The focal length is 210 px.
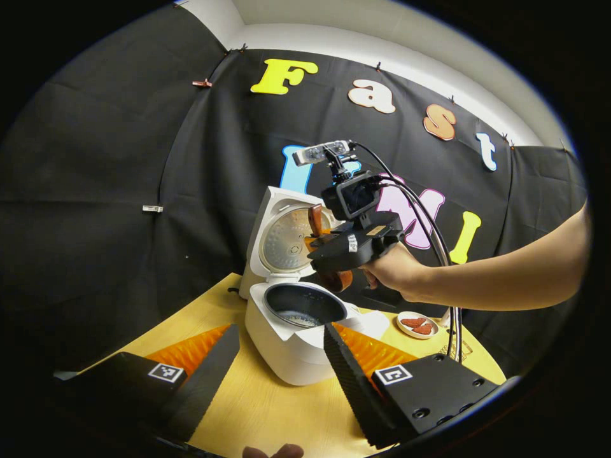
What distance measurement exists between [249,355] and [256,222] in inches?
13.21

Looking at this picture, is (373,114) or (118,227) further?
(373,114)

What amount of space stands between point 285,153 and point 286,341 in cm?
75.0

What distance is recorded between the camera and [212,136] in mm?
750

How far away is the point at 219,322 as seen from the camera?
1.422 ft

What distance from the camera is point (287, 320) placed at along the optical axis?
0.348 metres

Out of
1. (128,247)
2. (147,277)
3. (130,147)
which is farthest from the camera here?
(147,277)

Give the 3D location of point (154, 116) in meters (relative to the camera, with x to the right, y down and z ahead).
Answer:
(-0.576, -0.527, 0.521)

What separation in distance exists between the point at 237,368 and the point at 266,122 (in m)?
0.962

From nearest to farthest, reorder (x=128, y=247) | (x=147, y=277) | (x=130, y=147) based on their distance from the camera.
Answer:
1. (x=130, y=147)
2. (x=128, y=247)
3. (x=147, y=277)

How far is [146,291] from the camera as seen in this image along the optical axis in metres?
0.689

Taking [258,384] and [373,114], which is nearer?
[258,384]

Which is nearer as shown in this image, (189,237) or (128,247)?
(128,247)

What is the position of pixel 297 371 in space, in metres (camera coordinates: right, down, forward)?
(-0.004, 0.274, 0.265)

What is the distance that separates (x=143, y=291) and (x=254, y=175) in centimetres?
78.9

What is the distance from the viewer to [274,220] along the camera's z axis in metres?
0.430

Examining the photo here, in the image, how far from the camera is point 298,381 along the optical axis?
27.2cm

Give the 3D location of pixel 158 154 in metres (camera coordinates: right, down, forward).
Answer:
(-0.598, -0.362, 0.633)

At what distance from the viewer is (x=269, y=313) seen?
355 millimetres

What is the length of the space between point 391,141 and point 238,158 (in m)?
0.676

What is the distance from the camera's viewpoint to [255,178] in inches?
30.93

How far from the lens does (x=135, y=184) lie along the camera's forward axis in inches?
22.03

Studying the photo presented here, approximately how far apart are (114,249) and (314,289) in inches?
29.05
